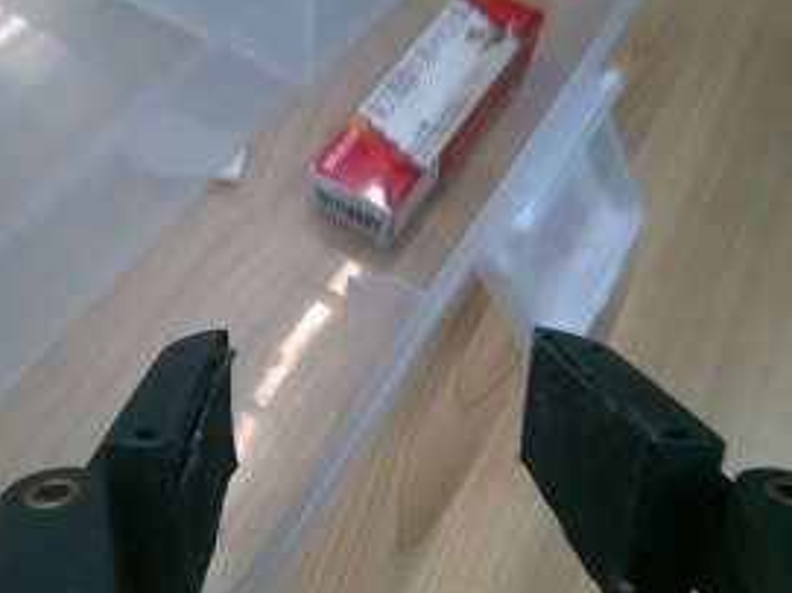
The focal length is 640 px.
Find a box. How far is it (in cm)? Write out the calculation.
Position in the image: (375, 173)
Edge pixels: (387, 77), (469, 138)
Span in pixels = √((469 - 387)² + (138 - 77)²) = 102 px
True span ≈ 4.2 cm
Distance from the camera = focal length · true span / span in pixels = 640 · 4.2 / 102 = 26.4 cm
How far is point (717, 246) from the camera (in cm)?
26.3
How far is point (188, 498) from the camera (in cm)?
7.5
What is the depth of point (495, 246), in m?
0.151
